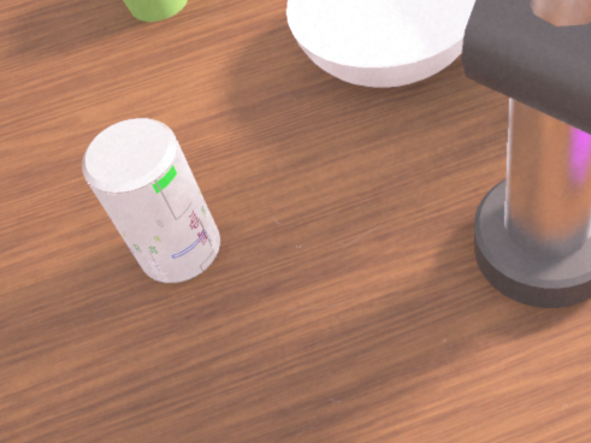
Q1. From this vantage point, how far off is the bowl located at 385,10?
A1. Around 75.2cm.

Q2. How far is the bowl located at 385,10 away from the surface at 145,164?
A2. Somewhere around 33.4cm.

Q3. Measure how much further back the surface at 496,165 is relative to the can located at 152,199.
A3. It's 9.2cm deeper.

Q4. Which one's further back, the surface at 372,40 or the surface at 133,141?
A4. The surface at 372,40, by depth.

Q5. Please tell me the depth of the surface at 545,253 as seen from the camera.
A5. Somewhere near 52.5cm.

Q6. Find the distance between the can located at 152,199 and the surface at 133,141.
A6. That's roughly 4.3cm.

